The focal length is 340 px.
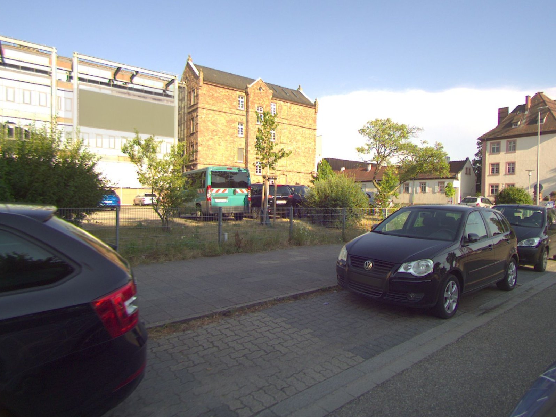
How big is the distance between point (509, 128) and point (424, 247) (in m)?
62.4

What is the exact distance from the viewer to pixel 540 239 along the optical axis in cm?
776

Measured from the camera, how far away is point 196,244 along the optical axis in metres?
8.82

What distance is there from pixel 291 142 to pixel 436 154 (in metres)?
43.9

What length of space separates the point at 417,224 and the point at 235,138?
47.2m

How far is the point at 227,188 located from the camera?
549 inches

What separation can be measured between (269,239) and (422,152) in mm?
9584

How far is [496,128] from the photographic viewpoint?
186 feet

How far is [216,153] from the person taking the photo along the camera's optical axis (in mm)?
50118

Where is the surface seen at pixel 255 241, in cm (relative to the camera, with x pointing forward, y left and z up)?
(945, 62, -88)

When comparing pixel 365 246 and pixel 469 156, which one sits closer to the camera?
pixel 365 246

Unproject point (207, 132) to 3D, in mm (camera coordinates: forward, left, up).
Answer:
(49154, 10076, 10386)

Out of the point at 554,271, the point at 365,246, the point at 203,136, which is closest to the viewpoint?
the point at 365,246

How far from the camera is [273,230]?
11.6 m

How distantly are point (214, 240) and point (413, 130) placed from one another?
37.0ft

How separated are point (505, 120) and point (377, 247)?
212ft

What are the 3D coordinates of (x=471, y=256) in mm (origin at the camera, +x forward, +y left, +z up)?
(4947, -2748, -653)

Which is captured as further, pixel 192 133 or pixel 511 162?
pixel 511 162

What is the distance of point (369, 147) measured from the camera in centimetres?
1564

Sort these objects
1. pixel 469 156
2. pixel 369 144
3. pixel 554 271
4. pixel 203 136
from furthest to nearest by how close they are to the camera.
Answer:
pixel 469 156 > pixel 203 136 > pixel 369 144 > pixel 554 271

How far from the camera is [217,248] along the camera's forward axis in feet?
28.0

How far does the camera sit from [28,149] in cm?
740

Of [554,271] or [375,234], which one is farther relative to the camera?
[554,271]
